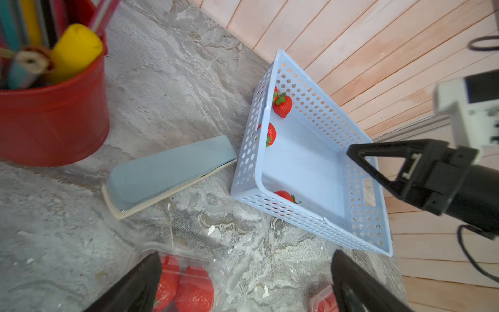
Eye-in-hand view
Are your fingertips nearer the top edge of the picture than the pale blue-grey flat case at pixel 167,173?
no
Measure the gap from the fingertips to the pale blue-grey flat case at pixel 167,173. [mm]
105 mm
